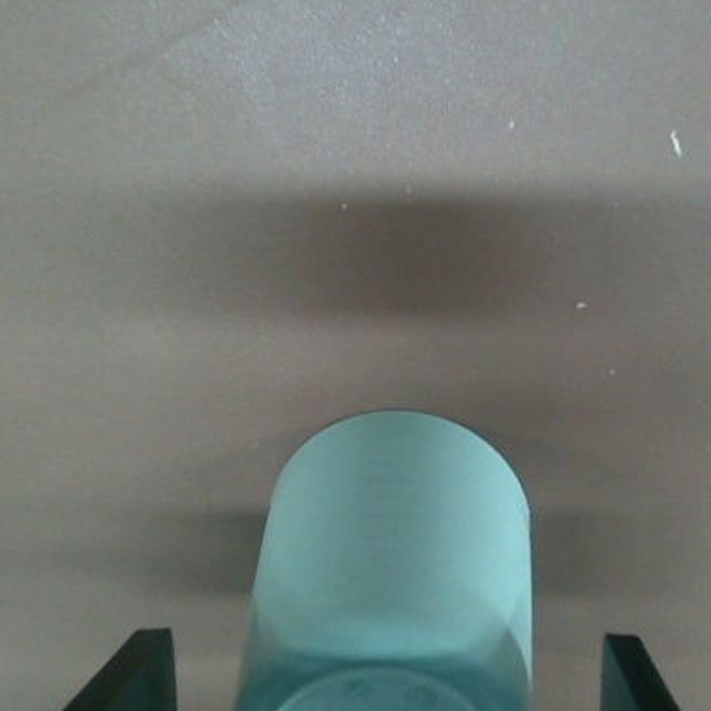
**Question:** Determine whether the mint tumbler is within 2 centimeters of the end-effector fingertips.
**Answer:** no

